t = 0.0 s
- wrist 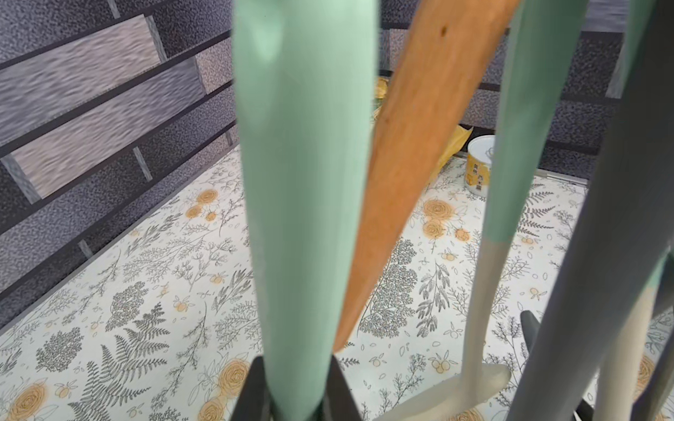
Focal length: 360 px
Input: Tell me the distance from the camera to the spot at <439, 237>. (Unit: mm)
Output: 557 mm
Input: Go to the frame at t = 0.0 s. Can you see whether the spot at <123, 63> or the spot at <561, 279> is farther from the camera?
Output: The spot at <123, 63>
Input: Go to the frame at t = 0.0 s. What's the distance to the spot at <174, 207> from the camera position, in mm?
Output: 642 mm
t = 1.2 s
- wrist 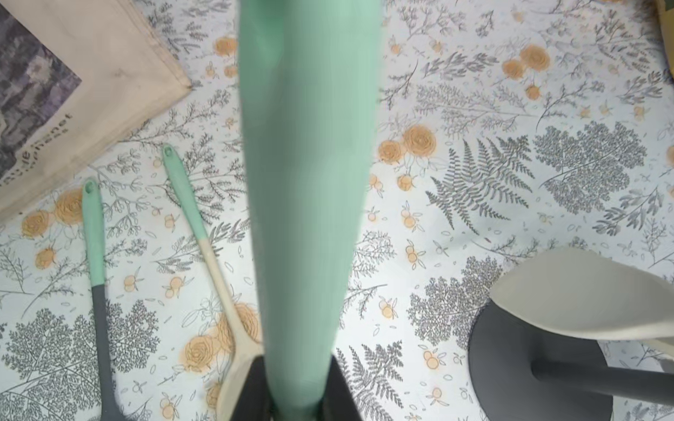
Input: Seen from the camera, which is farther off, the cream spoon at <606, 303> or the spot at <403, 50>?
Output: The spot at <403, 50>
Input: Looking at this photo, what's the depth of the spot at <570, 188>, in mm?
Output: 475 mm
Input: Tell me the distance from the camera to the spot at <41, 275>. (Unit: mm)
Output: 348 mm
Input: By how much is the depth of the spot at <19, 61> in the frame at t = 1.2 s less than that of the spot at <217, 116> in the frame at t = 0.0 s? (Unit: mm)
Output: 499 mm
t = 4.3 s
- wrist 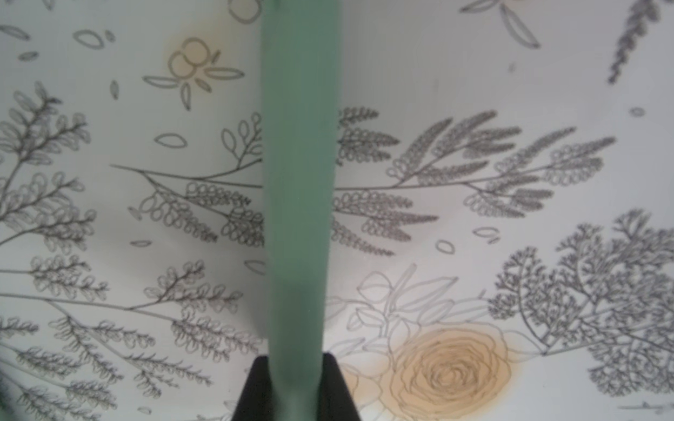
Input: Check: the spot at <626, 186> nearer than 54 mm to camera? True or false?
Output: False
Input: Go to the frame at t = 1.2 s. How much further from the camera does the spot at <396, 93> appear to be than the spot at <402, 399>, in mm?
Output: 91 mm
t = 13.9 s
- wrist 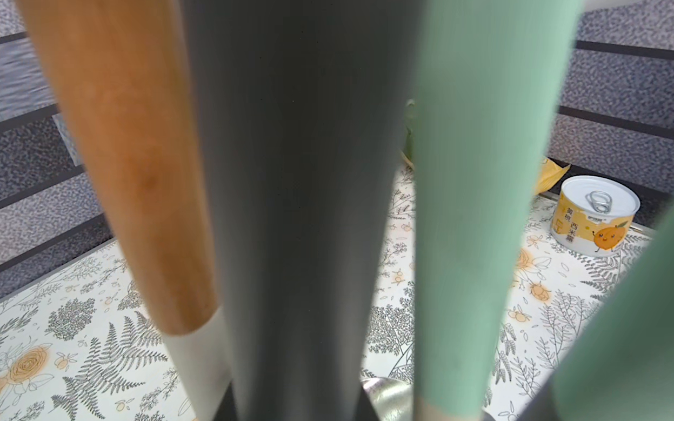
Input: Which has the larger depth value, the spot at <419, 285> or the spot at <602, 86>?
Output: The spot at <602, 86>
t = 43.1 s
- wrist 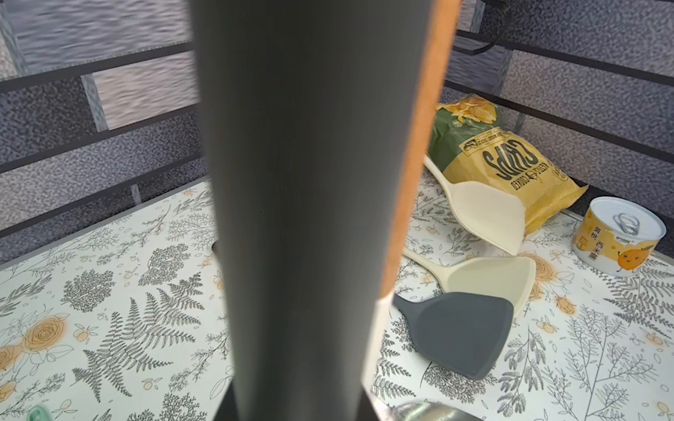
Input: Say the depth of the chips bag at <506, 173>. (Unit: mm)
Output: 580 mm
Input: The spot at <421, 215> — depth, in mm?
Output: 578 mm
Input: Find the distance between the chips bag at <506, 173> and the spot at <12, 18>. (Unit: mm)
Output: 675 mm
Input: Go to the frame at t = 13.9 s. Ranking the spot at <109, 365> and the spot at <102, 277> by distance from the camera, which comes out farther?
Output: The spot at <102, 277>
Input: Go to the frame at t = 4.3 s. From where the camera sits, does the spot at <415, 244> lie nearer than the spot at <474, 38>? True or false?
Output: False
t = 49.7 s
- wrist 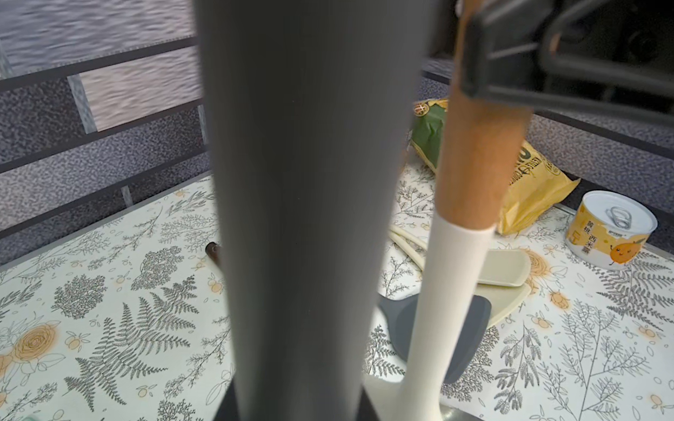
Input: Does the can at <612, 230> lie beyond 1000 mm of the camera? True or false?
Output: False
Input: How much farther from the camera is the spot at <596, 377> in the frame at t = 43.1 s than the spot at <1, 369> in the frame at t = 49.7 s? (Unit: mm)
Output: 73 mm
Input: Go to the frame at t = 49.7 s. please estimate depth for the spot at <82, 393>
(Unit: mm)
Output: 340 mm
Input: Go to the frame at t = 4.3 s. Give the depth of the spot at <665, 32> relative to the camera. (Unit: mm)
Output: 78 mm
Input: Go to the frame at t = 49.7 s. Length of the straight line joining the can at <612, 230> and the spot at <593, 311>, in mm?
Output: 98 mm
